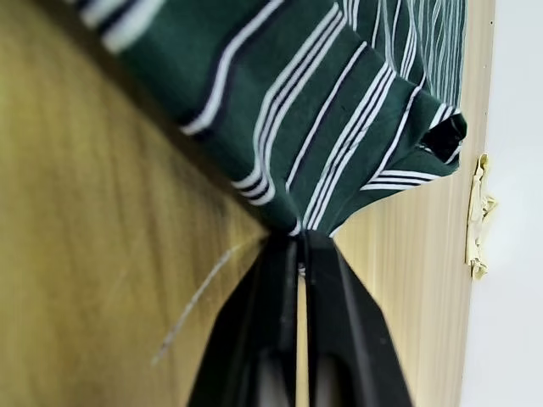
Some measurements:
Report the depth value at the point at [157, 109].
approximately 7.3 cm
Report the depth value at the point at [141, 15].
approximately 5.7 cm
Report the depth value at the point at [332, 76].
approximately 10.4 cm
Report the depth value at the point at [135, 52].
approximately 6.1 cm
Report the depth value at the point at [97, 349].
approximately 6.8 cm
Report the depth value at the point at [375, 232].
approximately 17.6 cm
